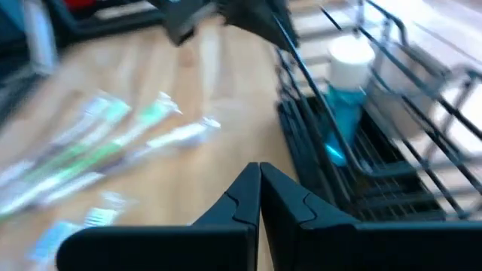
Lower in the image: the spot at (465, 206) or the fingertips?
The spot at (465, 206)

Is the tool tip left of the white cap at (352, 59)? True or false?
True

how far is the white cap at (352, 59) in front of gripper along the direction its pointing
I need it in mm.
43

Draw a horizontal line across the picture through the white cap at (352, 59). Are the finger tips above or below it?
Below

